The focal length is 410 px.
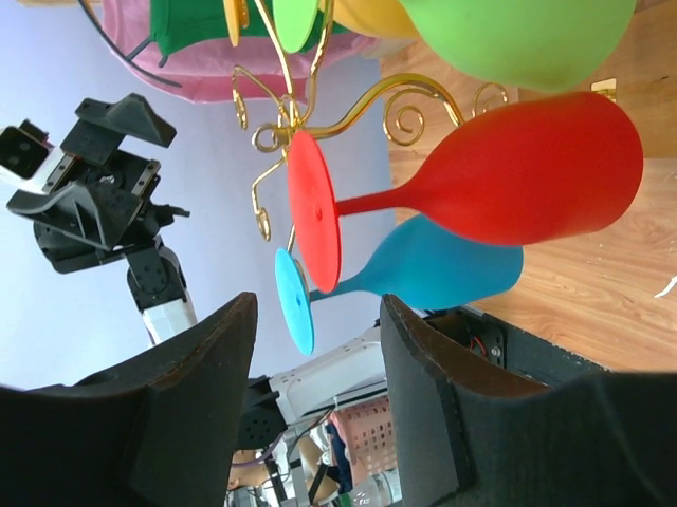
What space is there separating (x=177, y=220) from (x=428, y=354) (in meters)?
0.806

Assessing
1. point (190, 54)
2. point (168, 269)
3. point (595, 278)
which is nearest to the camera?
point (595, 278)

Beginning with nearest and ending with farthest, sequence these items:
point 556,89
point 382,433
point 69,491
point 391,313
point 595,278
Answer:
1. point 69,491
2. point 391,313
3. point 556,89
4. point 595,278
5. point 382,433

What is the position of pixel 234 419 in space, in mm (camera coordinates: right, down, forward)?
(-29, 49, 119)

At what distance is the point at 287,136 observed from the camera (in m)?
0.284

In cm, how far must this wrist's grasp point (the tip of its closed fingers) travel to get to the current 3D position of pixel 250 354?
2.9

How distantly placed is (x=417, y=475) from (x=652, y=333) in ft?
1.397

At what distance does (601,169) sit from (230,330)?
0.195m

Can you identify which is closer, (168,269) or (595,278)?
(595,278)

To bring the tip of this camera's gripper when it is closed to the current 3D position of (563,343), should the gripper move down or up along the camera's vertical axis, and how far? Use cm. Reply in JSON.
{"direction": "down", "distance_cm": 9.6}

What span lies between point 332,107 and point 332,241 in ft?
2.485

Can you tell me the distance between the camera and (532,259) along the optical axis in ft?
1.739

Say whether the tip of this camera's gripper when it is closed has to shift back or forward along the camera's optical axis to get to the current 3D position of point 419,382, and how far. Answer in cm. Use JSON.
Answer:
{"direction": "back", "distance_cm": 6.5}

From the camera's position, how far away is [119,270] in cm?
80.0

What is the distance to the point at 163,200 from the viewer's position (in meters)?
0.803

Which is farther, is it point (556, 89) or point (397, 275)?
point (397, 275)

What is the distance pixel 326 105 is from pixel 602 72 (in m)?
0.572

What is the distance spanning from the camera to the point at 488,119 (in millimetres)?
211

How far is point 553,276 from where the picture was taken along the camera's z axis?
50.1 cm

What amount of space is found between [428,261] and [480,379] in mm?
225

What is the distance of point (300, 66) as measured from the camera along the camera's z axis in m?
0.655

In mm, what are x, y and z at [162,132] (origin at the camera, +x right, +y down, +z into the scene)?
(-169, -116, 400)

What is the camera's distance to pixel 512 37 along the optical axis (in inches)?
7.79

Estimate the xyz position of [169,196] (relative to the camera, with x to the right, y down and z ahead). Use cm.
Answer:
(-32.5, -10.6, 80.6)

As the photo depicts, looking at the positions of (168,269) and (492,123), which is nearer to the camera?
(492,123)

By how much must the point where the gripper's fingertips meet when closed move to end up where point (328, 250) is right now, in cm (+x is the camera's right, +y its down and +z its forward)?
(0.3, -2.0, 2.9)

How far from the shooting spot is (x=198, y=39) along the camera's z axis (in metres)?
0.528
